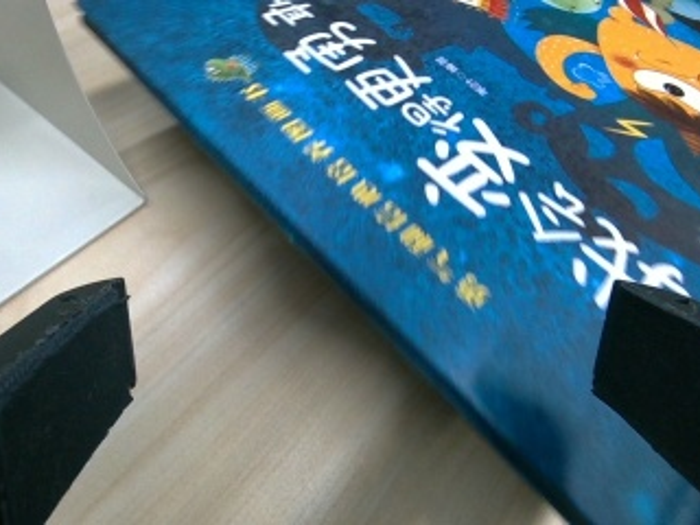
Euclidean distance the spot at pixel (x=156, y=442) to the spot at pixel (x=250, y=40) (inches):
5.3
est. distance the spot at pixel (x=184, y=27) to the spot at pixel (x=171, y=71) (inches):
1.1
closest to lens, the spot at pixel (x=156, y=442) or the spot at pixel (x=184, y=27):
spot at pixel (x=156, y=442)
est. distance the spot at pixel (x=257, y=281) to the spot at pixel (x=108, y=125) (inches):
3.6
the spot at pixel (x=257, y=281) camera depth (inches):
6.3
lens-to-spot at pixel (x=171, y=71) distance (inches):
5.7
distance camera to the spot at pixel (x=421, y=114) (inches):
6.1
